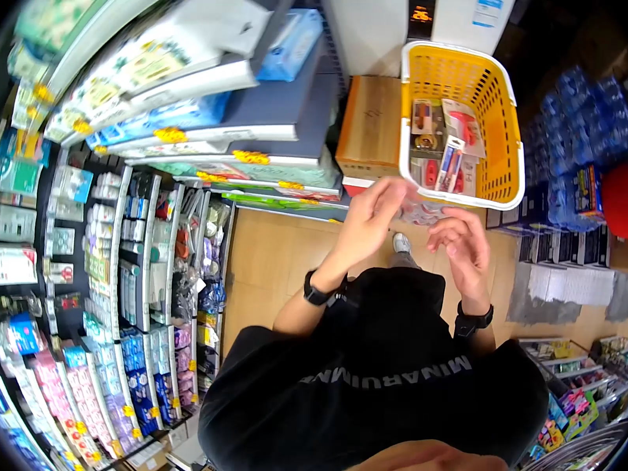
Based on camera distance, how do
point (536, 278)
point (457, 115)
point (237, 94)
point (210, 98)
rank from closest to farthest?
point (210, 98)
point (237, 94)
point (457, 115)
point (536, 278)

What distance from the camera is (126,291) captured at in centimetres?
103.1

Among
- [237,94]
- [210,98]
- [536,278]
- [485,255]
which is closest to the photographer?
[485,255]

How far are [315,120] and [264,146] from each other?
14.6cm

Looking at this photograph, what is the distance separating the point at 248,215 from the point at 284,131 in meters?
1.47

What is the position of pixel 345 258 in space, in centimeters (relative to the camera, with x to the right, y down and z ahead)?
(4.2, 3.1, 32.8)

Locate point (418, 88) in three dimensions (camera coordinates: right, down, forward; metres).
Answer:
(0.331, -0.469, 0.621)

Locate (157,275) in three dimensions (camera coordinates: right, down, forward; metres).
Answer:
(-0.892, 0.229, 1.163)

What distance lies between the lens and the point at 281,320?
43.2 centimetres

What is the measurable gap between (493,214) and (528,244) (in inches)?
17.63

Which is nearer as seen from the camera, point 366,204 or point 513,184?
point 366,204

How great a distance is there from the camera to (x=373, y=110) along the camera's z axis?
2.073 feet

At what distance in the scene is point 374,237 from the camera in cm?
30.3

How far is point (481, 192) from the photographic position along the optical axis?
0.58 meters

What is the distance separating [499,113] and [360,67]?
1.407ft

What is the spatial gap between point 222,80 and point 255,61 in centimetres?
5.1

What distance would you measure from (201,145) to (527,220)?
1.49 meters

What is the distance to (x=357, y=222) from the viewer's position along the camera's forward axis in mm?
313

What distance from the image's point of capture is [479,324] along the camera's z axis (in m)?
0.32

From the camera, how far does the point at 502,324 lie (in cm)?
135.6

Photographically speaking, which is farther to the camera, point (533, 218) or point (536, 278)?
point (536, 278)

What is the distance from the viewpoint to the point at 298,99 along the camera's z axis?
0.39 metres

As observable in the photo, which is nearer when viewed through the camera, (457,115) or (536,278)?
(457,115)
